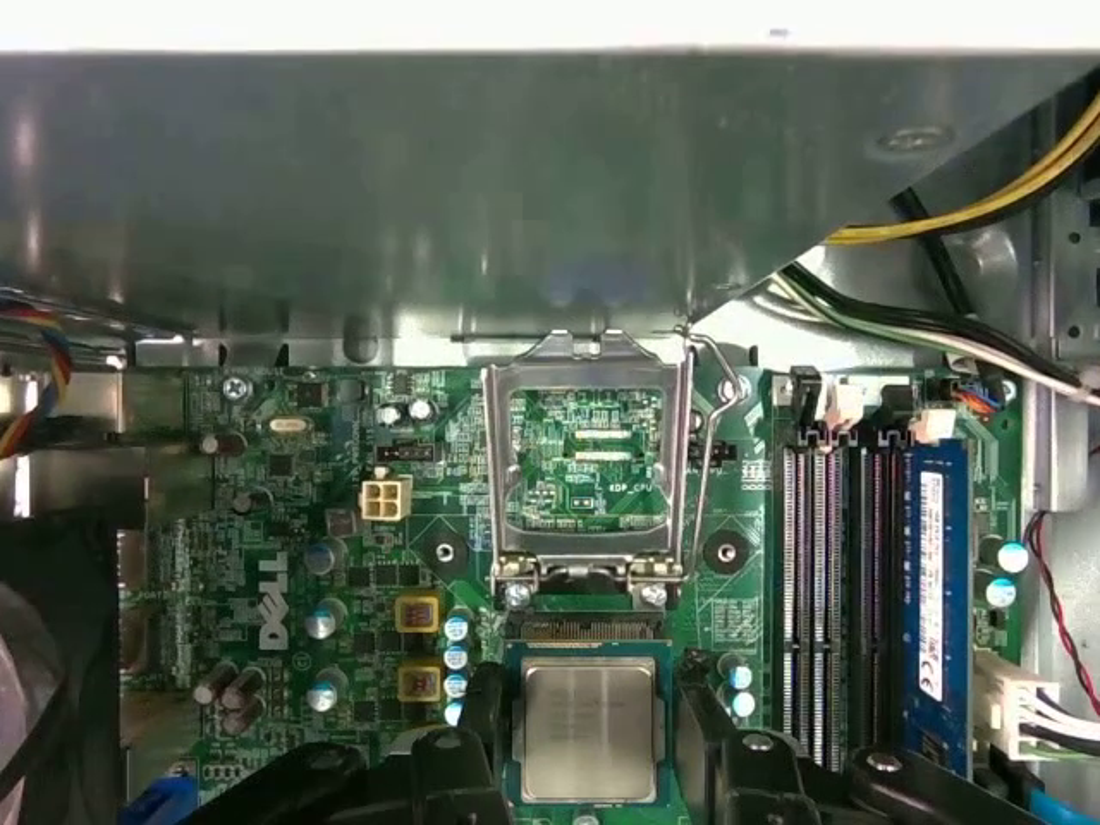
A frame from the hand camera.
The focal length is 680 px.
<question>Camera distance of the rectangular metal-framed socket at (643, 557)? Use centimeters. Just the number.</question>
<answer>17.8</answer>
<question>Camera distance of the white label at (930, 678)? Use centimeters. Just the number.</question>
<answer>16.0</answer>
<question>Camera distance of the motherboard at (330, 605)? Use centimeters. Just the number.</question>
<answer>18.1</answer>
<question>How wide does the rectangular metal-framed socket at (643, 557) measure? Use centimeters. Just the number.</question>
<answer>4.8</answer>
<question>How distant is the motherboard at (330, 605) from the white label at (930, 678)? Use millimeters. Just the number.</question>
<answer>151</answer>
